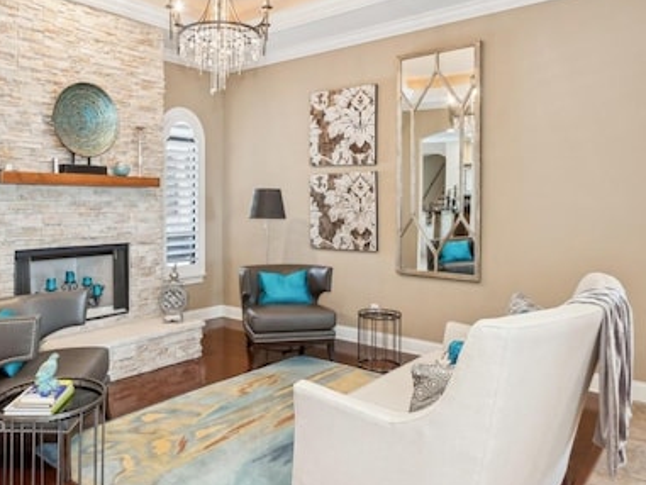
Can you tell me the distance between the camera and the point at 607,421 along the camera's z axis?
8.15 ft

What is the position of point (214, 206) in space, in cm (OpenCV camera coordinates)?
(-139, -47, 662)

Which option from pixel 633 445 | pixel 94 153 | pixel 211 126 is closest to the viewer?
pixel 633 445

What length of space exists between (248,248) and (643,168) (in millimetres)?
4029

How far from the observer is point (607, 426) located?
2.49m

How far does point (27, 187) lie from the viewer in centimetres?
423

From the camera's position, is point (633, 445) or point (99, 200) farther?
point (99, 200)

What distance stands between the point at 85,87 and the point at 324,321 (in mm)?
3016

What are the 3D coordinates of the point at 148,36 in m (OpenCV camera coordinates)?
(-1.74, -2.05, 5.08)

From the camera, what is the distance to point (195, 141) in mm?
6354

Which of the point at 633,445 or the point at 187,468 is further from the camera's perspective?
the point at 633,445

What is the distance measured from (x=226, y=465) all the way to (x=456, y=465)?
149 cm

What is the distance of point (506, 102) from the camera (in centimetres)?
481

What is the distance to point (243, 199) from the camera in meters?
6.57

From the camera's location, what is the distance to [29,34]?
13.5ft

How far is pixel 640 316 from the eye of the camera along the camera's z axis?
4.40 meters

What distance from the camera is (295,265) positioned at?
561 cm

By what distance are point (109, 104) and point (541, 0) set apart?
151 inches

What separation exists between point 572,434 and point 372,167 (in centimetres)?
346

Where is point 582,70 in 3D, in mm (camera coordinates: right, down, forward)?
(2008, -1361, 4482)

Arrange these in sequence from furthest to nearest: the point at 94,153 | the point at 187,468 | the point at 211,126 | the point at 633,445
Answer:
1. the point at 211,126
2. the point at 94,153
3. the point at 633,445
4. the point at 187,468

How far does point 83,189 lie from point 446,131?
340cm

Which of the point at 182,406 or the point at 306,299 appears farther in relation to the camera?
the point at 306,299
